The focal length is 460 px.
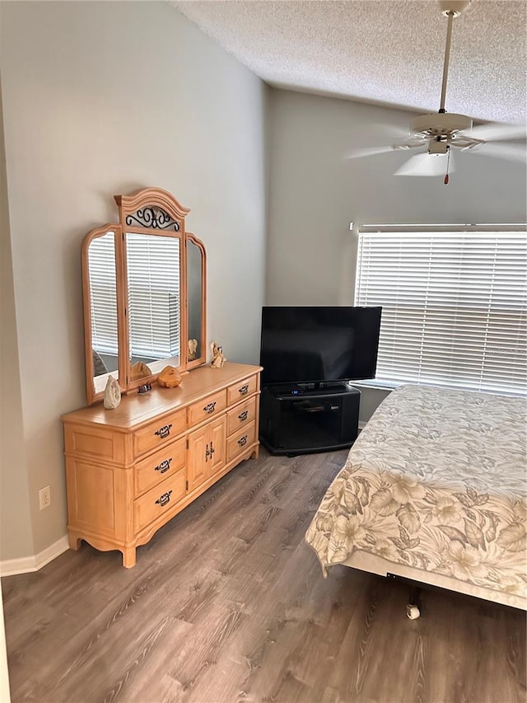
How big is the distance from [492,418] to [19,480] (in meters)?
2.78

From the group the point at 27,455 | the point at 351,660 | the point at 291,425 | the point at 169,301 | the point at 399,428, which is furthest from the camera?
the point at 291,425

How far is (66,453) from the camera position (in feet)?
8.21

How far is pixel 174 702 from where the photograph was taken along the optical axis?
1.73 metres

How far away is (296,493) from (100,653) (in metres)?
1.70

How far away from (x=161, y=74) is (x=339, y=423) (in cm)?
298

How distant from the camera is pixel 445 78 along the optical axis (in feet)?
7.62

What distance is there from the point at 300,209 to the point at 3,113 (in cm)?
290

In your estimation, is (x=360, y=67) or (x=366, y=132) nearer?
(x=360, y=67)

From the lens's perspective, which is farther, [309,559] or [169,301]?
[169,301]

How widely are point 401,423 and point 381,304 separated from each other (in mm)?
1825

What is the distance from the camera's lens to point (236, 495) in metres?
3.29

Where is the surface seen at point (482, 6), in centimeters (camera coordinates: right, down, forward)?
(99, -156, 210)

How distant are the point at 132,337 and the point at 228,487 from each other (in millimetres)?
1317

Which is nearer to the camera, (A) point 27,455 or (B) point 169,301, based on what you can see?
(A) point 27,455

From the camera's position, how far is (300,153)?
442 centimetres

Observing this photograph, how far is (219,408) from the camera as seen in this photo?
3213 mm

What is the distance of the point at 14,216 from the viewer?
214cm

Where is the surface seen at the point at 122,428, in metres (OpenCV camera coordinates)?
(-0.71, 0.39, 2.32)

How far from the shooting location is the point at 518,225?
3752 mm

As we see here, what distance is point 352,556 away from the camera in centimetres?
222

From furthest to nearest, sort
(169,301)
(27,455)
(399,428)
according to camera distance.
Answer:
1. (169,301)
2. (399,428)
3. (27,455)

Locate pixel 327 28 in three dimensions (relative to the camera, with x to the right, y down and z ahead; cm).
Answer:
(37, -185, 266)
